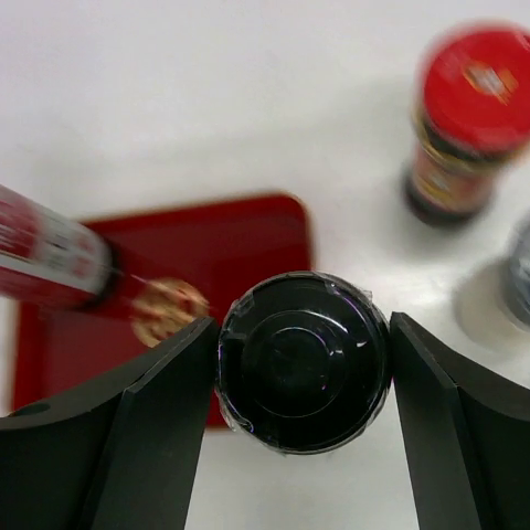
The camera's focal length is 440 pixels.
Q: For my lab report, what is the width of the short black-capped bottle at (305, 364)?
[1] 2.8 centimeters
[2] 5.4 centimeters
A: 2
